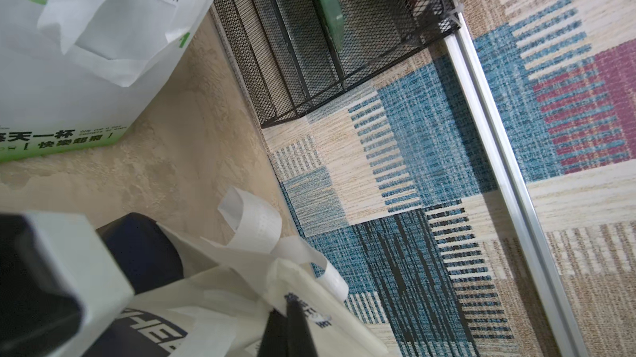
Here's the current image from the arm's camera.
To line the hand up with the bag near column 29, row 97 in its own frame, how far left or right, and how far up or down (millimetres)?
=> 187 mm left and 45 mm up
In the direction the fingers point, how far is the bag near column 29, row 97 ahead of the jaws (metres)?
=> 0.128 m
